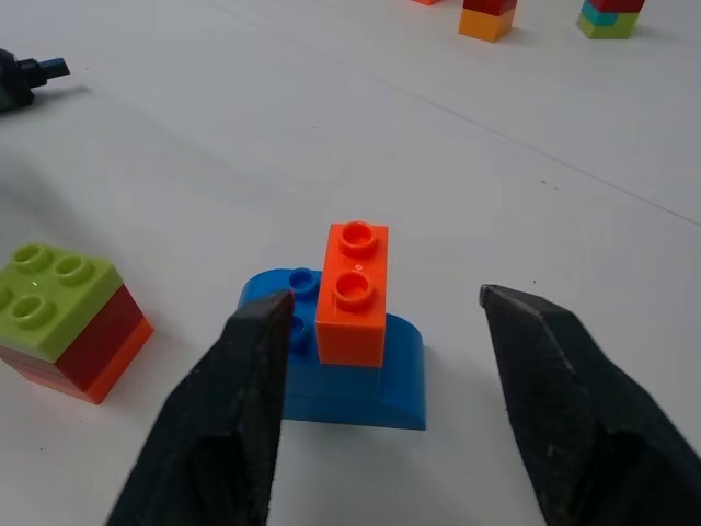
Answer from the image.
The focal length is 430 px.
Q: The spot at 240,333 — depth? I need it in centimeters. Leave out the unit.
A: 8.2
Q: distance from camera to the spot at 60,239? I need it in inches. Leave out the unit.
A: 7.4
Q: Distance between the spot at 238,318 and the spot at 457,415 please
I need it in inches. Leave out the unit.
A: 3.3
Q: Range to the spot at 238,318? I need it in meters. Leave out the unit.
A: 0.088
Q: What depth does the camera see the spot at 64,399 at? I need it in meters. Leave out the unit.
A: 0.141
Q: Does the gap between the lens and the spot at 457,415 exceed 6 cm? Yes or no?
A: yes
